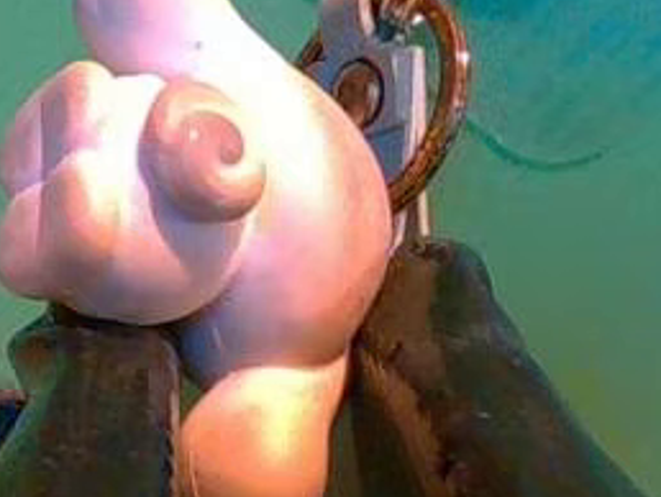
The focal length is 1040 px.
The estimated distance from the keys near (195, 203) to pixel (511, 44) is 42 mm.
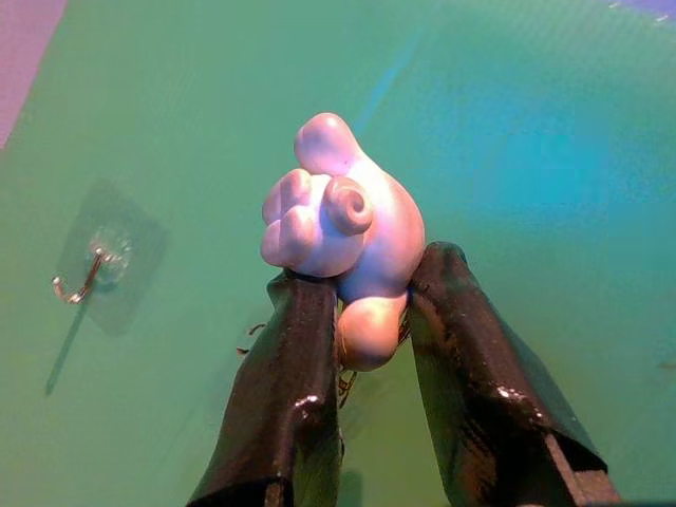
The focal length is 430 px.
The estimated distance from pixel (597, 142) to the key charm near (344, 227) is 83 mm.
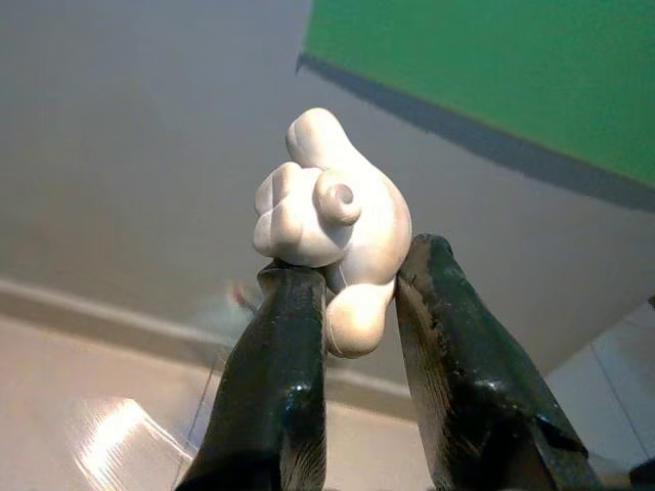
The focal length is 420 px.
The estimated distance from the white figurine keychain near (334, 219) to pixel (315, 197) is 6 mm.
